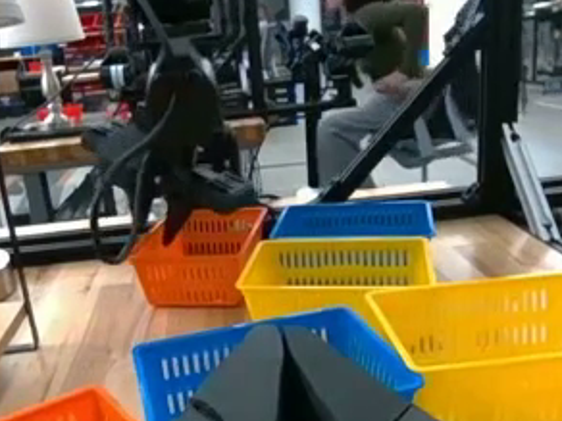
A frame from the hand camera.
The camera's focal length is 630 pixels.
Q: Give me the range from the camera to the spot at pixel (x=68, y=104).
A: about 215.4cm
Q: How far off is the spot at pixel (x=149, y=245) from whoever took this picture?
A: about 59.5cm
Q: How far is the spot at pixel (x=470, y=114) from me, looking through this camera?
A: about 82.2cm
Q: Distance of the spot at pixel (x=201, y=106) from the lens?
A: about 52.8cm
